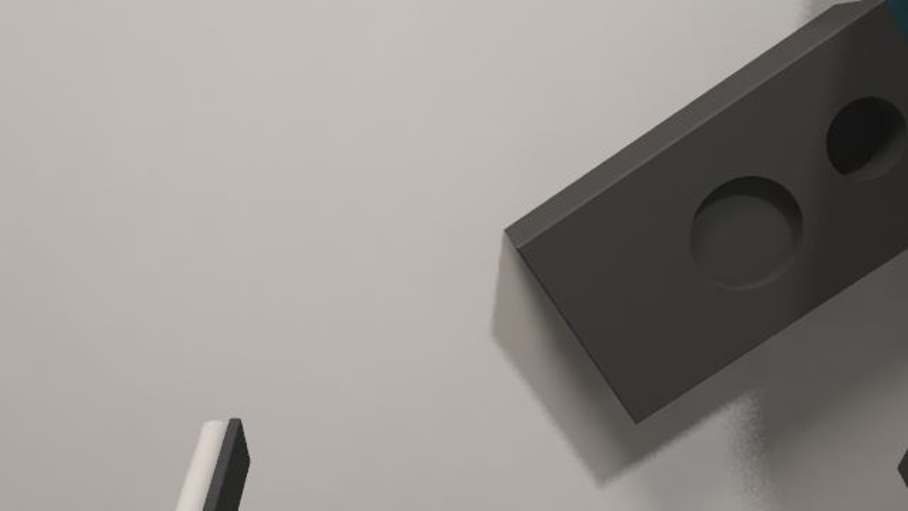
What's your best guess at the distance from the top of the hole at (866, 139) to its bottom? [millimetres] 9
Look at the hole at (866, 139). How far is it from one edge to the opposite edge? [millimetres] 17
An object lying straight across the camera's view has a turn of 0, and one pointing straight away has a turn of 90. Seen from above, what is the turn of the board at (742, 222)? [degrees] 34
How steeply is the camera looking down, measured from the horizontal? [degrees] 76
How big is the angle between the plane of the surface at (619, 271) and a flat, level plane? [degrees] 0
